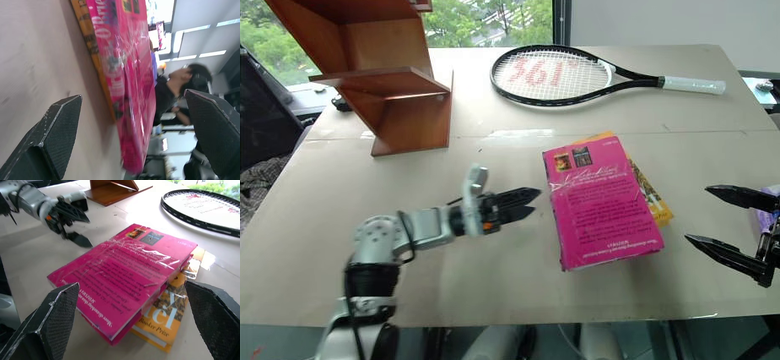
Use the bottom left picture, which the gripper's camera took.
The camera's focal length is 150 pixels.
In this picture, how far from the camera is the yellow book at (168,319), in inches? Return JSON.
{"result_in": 8.1}
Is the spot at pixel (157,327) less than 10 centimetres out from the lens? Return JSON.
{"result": false}
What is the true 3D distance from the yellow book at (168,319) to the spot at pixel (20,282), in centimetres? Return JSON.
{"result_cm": 27.8}
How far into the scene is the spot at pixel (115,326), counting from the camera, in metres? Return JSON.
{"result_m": 0.169}
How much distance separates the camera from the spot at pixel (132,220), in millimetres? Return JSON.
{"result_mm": 443}
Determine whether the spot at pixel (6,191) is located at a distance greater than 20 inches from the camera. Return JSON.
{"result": false}
